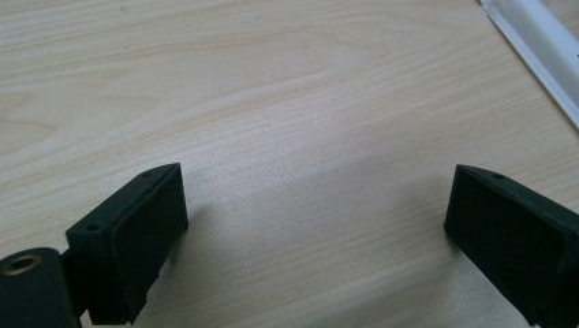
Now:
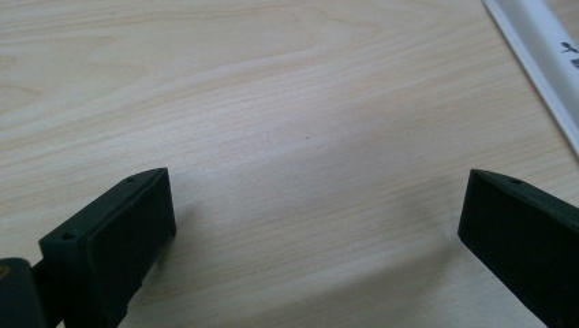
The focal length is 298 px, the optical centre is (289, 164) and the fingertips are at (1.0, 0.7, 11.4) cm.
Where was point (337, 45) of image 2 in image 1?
[348, 68]
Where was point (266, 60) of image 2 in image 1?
[278, 86]
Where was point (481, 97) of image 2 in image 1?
[499, 113]
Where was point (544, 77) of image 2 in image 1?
[562, 89]
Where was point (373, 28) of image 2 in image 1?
[382, 49]
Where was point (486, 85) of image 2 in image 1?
[503, 100]
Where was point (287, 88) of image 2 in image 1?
[300, 112]
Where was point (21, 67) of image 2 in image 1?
[37, 103]
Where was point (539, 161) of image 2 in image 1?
[568, 177]
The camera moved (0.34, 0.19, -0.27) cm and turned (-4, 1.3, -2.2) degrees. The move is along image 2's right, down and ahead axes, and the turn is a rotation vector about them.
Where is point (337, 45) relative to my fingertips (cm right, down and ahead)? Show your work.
Same point in image 1: (348, 68)
Lens distortion: small, but the shift is too small to rely on once the turn is undone
Estimated depth: about 13.0 cm
Right of the camera = (x - centre x) * depth / focal length = (337 - 289) * 13.0 / 298 = 2.1 cm
Down from the camera = (y - centre y) * depth / focal length = (45 - 164) * 13.0 / 298 = -5.2 cm
Offset = (right, down, depth) - fingertips = (2.1, -5.2, 13.0) - (1.0, 0.7, 11.4) = (1.1, -5.9, 1.6) cm
Between the fingers? no
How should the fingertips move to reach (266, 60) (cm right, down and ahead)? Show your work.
Same point in image 1: (278, 86)
Lens distortion: small
With the camera's turn undone = (278, 86) rotated by (4, -1.3, 2.2) degrees = (274, 63)
Disparity in x = 274 - 266 = 8 px, too small to triangulate
Estimated depth: about 12.5 cm
Right of the camera = (x - centre x) * depth / focal length = (266 - 289) * 12.5 / 298 = -1.0 cm
Down from the camera = (y - centre y) * depth / focal length = (60 - 164) * 12.5 / 298 = -4.4 cm
Offset = (right, down, depth) - fingertips = (-1.0, -4.4, 12.5) - (1.0, 0.7, 11.4) = (-2.0, -5.1, 1.1) cm
Between the fingers? no
